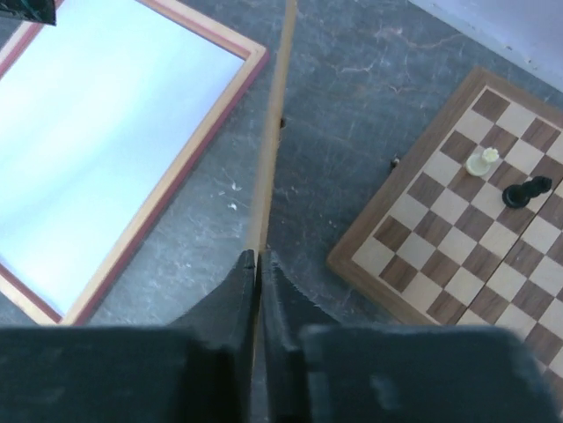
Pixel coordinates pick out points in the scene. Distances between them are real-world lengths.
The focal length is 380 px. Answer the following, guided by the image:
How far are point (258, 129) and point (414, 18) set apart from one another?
24.6cm

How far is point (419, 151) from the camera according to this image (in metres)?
0.433

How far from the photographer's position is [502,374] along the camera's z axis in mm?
31

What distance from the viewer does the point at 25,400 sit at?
0.028m

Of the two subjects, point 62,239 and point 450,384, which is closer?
point 450,384

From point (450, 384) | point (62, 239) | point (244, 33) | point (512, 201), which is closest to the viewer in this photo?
point (450, 384)

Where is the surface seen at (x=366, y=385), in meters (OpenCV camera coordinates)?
(0.007, 0.014, 0.030)

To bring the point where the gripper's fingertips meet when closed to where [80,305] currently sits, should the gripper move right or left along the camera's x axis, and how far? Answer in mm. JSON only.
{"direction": "left", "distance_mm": 230}

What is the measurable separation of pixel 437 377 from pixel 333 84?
48.8cm

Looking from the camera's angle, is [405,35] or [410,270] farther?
[405,35]

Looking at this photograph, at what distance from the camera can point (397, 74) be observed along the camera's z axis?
479 mm

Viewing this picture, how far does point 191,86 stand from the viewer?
494 millimetres

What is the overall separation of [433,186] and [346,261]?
0.126 m

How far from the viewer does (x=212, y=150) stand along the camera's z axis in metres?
0.480

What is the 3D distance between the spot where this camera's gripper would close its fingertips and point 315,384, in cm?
11.9

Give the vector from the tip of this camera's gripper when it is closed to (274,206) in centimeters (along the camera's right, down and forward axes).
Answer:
(0.0, -2.4, 30.9)

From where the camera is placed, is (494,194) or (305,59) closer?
(494,194)

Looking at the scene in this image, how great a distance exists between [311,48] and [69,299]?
0.441 meters

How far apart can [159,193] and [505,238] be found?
1.273 ft

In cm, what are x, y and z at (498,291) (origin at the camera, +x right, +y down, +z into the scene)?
(22.0, 8.1, 39.6)

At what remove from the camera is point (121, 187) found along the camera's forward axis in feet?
1.563

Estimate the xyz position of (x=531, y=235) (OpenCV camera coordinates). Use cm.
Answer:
(25.8, 2.5, 40.3)

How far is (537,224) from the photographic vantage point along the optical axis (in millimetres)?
405

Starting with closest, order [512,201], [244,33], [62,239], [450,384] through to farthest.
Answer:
[450,384]
[512,201]
[62,239]
[244,33]

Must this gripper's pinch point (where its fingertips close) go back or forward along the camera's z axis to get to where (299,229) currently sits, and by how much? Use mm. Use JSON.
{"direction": "forward", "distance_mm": 302}

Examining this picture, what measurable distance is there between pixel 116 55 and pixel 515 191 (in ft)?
1.717

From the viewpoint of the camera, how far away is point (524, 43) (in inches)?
18.38
